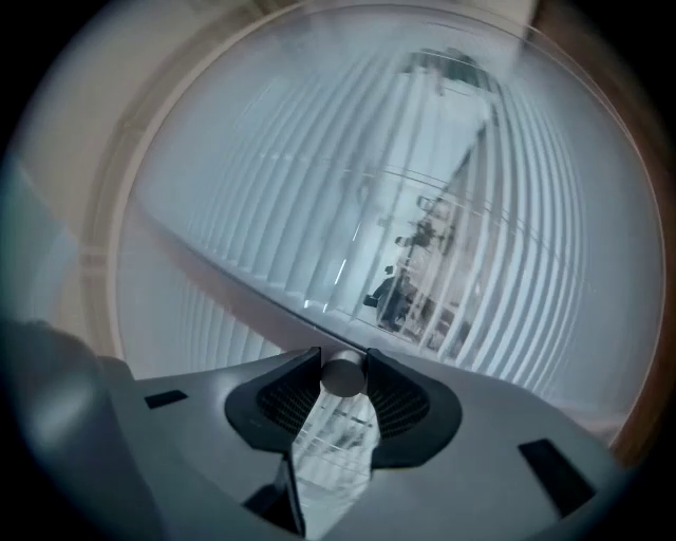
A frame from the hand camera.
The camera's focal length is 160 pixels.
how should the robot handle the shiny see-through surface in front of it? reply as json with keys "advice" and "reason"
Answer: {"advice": "move slowly and avoid knocking or scraping it", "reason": "it looks smooth and could scratch or crack"}
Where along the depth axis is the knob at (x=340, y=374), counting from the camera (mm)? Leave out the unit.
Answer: 100
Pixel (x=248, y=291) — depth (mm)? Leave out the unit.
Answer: 127
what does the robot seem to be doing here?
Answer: gripping a small round knob
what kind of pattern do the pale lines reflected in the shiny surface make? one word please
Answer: stripes
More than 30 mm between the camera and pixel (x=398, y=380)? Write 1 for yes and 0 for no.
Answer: 1
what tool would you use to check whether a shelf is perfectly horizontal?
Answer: a spirit level
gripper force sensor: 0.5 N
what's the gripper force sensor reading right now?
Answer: the gripper force sensor reads 0.5 N.
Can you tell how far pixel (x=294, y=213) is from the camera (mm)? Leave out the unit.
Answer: 149
